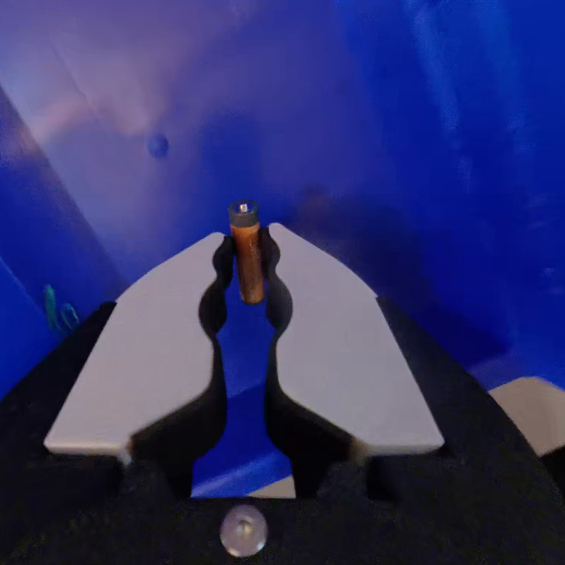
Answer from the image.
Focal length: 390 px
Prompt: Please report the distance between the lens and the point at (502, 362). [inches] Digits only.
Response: 6.6

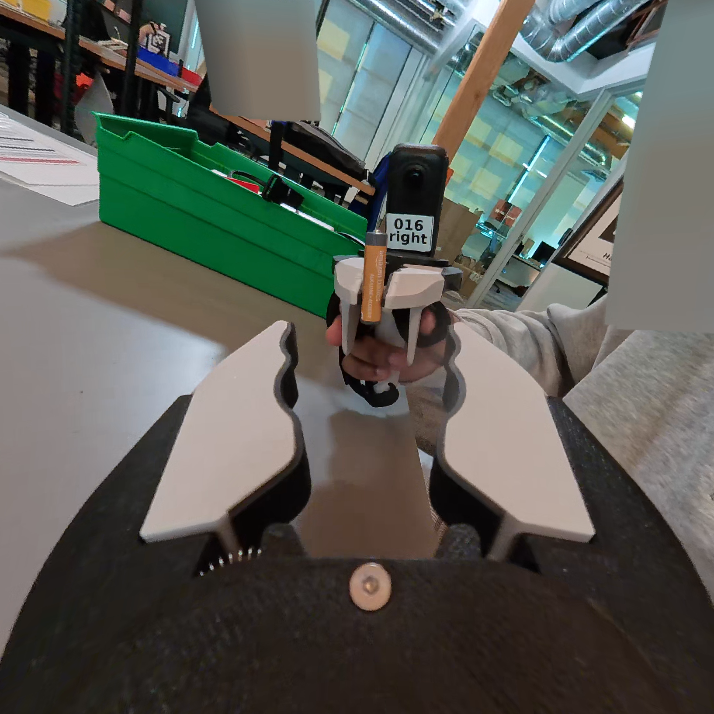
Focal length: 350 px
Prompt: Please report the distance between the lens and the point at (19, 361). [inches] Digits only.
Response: 8.3

